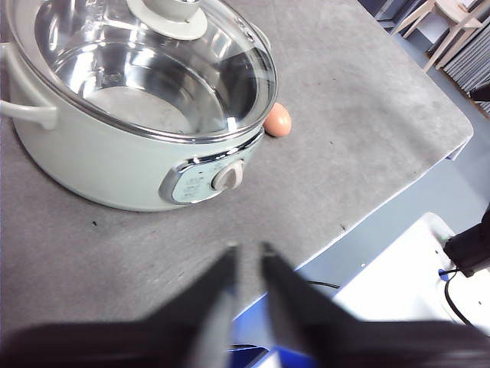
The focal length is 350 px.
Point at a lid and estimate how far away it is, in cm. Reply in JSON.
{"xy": [154, 84], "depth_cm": 44.6}
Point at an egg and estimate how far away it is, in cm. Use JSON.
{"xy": [278, 120], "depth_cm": 51.6}
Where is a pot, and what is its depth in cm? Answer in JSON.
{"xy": [140, 113], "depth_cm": 42.8}
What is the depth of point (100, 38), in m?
0.37
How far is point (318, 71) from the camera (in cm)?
69.0
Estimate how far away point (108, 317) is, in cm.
30.5
